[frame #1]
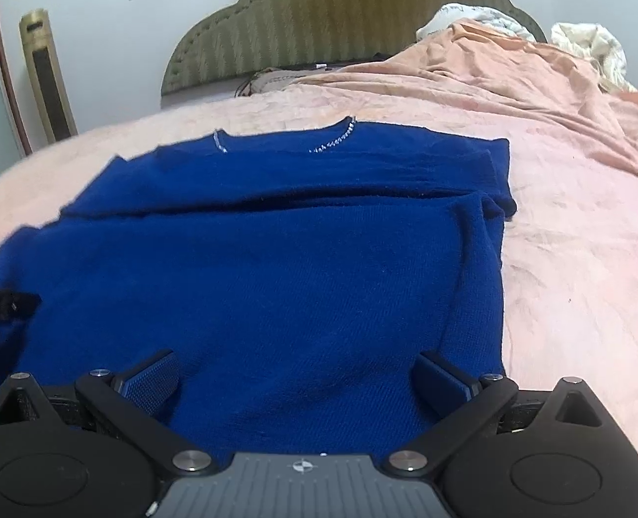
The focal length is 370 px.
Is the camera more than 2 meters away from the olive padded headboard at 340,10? No
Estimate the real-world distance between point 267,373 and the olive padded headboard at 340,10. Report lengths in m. 1.637 meters
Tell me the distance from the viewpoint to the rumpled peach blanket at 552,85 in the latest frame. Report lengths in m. 0.515 meters
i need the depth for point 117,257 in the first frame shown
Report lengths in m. 0.225 meters
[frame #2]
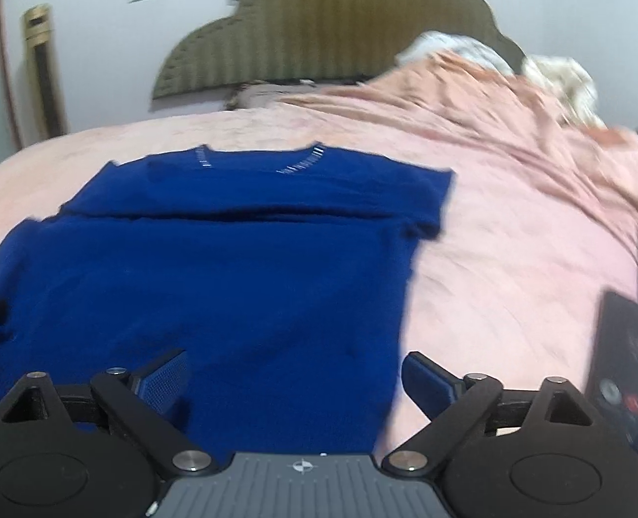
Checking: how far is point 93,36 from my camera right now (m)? 1.168 meters
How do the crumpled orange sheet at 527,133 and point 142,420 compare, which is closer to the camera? Point 142,420
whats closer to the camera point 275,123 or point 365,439 Point 365,439
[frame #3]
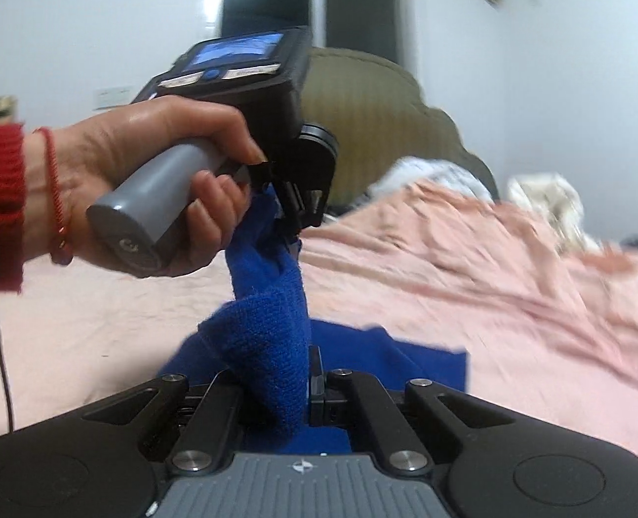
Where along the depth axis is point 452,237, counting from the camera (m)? 0.671 meters
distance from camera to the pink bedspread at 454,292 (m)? 0.457 meters
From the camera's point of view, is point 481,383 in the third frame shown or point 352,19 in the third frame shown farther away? Point 352,19 in the third frame shown
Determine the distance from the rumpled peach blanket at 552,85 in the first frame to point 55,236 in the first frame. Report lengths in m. 0.759 meters
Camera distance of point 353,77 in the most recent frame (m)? 1.594 meters
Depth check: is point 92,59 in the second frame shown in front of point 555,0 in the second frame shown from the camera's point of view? Yes
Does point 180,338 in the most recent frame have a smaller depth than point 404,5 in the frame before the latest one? Yes
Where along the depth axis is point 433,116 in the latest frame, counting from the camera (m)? 1.810 meters
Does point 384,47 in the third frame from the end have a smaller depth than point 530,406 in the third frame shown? No
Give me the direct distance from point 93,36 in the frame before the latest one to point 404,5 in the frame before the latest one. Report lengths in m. 1.441 meters
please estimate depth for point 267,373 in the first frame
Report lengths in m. 0.147 meters
